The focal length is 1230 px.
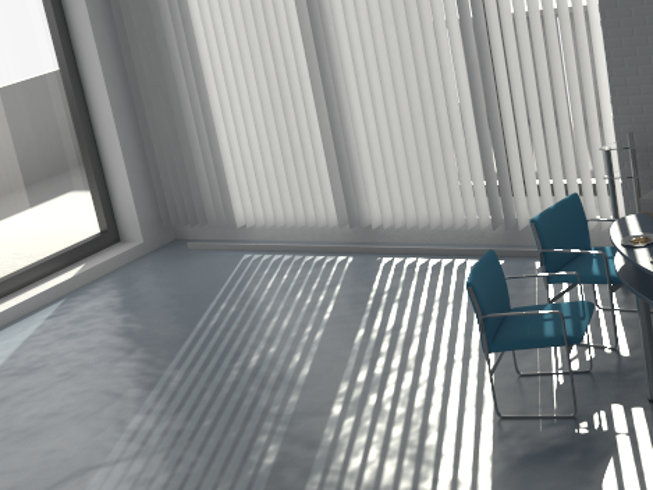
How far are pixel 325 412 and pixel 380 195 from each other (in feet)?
9.10

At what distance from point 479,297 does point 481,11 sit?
2828 millimetres

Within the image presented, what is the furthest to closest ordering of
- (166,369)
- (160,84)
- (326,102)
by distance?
(160,84) → (326,102) → (166,369)

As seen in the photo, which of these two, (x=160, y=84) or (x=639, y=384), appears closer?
(x=639, y=384)

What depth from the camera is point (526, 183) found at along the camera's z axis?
26.8ft

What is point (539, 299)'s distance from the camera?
24.4 ft

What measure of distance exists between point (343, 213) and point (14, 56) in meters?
2.81

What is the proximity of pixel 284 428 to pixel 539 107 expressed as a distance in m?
3.33

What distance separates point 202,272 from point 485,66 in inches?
108

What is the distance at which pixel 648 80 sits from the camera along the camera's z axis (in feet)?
24.3

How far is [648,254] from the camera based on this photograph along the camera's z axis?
5.16 meters

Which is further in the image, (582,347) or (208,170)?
(208,170)

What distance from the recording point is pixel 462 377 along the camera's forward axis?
6559 millimetres

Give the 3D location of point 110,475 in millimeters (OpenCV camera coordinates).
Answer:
(-1087, 1161, 6246)

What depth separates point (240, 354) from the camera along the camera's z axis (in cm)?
755

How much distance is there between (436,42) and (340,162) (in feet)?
4.23

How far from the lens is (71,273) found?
9.68m

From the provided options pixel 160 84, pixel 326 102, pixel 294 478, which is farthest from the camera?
pixel 160 84

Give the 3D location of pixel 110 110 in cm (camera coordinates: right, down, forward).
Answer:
(-172, -107, 989)

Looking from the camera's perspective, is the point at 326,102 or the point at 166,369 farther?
the point at 326,102

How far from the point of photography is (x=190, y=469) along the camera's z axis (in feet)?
20.1

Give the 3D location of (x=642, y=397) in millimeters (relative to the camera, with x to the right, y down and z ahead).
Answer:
(1523, 734, 5928)

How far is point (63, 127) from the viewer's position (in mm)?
9915
